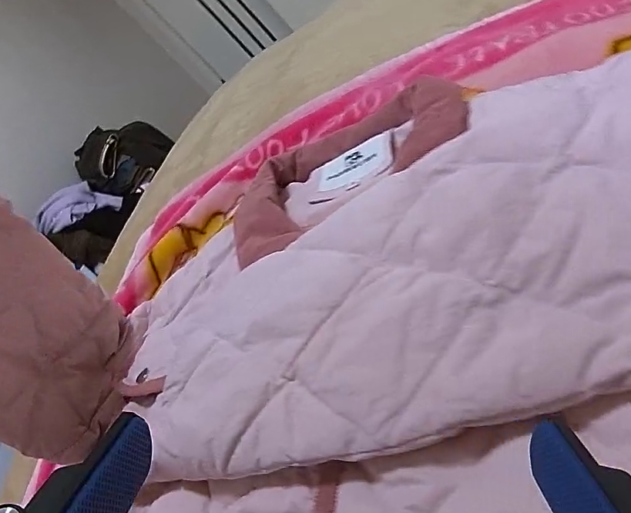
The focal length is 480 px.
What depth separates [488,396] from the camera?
166 mm

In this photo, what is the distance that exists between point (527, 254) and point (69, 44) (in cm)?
300.2

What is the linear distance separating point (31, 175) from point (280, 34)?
1877 mm

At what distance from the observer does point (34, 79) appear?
2.101m

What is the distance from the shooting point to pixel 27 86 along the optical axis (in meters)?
2.056

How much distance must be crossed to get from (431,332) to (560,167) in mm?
103

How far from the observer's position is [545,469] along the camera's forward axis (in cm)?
9.5

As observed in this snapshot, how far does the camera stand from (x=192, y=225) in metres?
0.609

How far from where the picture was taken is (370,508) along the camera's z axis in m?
0.190

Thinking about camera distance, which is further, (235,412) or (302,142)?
(302,142)

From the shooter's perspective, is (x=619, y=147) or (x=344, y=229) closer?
(x=619, y=147)

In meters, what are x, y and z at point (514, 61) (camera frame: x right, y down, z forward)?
(0.185, -0.189, 0.395)

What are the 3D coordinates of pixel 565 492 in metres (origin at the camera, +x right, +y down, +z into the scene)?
(0.054, 0.051, 0.083)

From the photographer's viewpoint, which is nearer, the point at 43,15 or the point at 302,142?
the point at 302,142

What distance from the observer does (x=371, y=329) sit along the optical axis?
0.217 metres

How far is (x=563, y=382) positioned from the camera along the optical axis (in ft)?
0.494

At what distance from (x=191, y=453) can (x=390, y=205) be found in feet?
0.598
